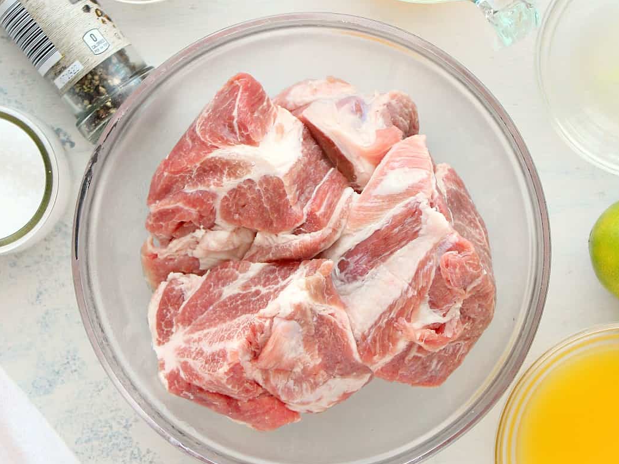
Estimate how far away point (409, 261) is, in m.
0.742
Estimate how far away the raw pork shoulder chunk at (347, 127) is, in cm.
76.4
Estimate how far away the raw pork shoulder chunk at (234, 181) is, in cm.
75.1
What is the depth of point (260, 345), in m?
0.739
